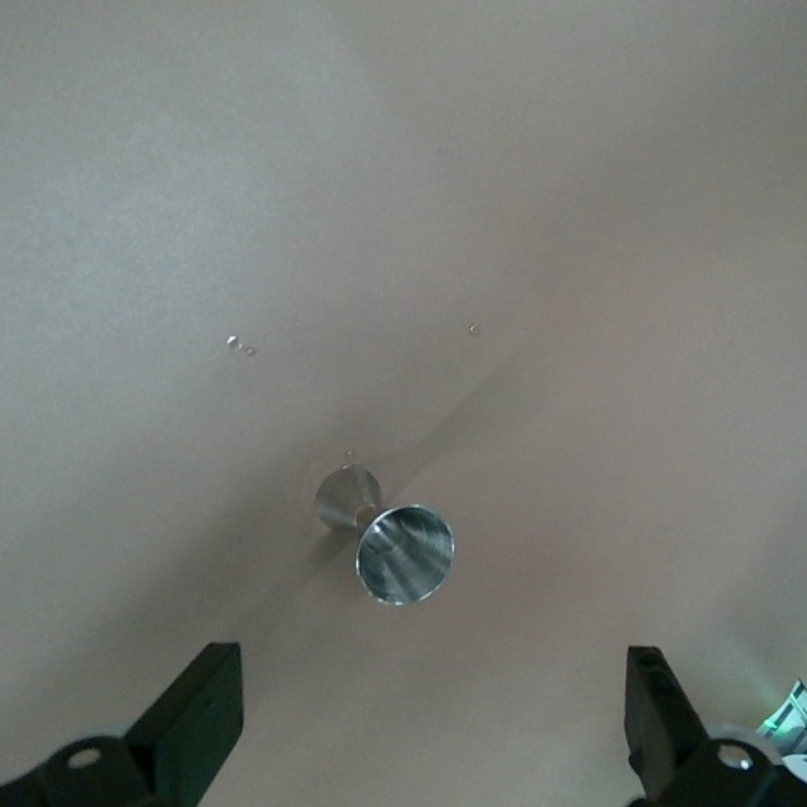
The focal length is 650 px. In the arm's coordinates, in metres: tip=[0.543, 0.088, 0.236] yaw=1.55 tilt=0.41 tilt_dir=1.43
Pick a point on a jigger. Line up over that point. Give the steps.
Jigger: at (407, 542)
Spot straight below the gripper: (298, 464)
Gap right in the picture ~ 0.034 m
Gap up in the picture ~ -0.019 m
Picture right, in the arm's axes = (cos(yaw), sin(yaw)) = (cos(1.55), sin(1.55)) = (0.021, 1.000)
Picture up, in the arm's axes = (-sin(yaw), cos(yaw)) = (-1.000, 0.021)
Move = gap right * picture right + gap up * picture up = 0.034 * (0.021, 1.000) + (-0.019) * (-1.000, 0.021) = (0.020, 0.034) m
Target = tip + move = (0.543, 0.088) + (0.020, 0.034) = (0.563, 0.122) m
Length of the move = sqrt(0.020**2 + 0.034**2) = 0.039 m
Already lined up (within 0.02 m)? 0.039 >= 0.02, so no
